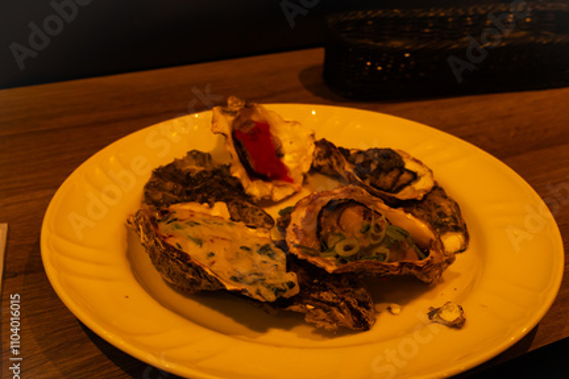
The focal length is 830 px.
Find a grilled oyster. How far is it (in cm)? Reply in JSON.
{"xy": [214, 253], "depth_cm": 41.9}
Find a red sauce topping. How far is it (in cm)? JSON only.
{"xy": [261, 150], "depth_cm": 51.4}
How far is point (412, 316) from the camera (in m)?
0.412
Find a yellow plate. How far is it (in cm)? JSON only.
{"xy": [286, 341], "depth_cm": 39.6}
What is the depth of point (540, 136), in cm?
61.5
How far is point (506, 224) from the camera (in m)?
0.461
